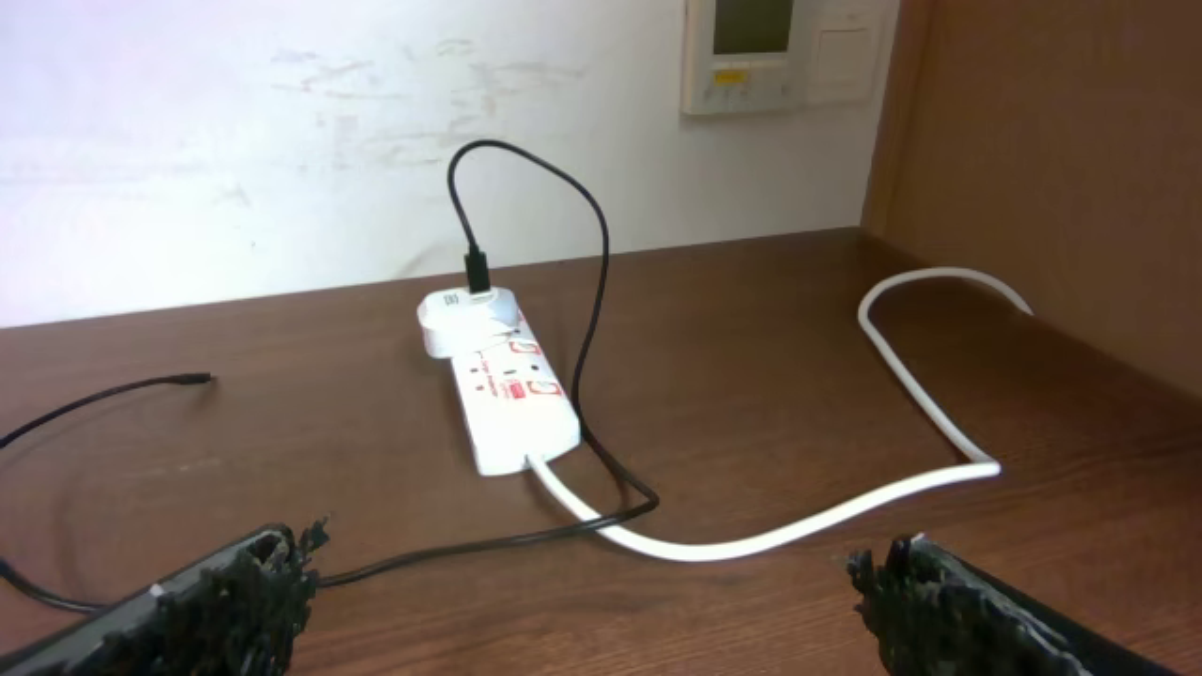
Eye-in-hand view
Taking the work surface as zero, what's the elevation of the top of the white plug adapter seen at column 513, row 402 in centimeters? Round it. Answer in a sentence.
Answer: Its top is 6 cm up.
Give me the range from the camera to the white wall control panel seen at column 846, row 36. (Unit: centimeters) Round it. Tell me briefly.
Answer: Looks like 60 cm.
